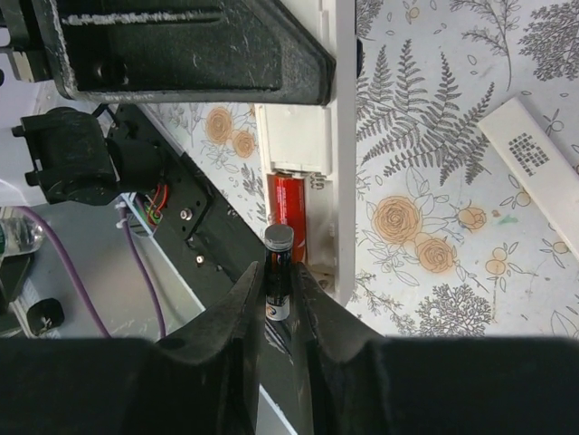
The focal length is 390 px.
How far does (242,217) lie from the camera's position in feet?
1.362

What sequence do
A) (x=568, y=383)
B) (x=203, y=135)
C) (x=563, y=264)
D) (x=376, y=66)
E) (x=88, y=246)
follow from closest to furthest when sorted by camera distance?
(x=568, y=383), (x=563, y=264), (x=376, y=66), (x=203, y=135), (x=88, y=246)

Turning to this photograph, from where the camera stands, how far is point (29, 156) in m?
0.342

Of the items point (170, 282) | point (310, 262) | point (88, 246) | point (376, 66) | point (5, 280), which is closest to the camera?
point (310, 262)

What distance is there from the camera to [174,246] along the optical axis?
0.477 meters

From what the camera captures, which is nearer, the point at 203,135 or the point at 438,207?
the point at 438,207

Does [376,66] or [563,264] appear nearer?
[563,264]

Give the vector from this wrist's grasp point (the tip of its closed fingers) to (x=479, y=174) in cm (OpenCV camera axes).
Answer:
(14.2, -5.1, 13.7)

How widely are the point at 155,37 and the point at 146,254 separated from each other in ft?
1.423

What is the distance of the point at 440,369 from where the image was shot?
32 mm

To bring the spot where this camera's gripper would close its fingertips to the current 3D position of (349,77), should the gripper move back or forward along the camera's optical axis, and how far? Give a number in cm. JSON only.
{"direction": "back", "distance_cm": 2.9}

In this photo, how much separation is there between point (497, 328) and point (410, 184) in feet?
0.409

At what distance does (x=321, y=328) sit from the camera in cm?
8.2

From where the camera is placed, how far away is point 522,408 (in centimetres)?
3.0

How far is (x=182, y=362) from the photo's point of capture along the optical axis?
43 millimetres

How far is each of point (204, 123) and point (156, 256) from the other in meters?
0.186

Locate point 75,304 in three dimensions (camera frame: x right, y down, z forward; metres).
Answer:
(-0.355, 0.143, 0.634)

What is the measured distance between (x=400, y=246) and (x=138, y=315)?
1.260ft

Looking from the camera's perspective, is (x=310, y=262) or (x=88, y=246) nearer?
(x=310, y=262)

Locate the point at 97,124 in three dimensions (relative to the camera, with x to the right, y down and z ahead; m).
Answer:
(-0.189, -0.091, 0.379)

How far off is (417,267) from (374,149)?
103 mm

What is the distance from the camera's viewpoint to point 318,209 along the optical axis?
0.137 metres

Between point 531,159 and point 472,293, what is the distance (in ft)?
0.342

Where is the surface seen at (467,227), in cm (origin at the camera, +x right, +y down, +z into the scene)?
(13.2, 0.7, 29.4)

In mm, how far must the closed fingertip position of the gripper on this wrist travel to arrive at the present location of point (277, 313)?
16

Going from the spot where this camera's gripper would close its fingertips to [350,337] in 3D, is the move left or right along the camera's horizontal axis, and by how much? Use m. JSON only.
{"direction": "right", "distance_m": 0.017}

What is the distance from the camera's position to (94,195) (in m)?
0.384
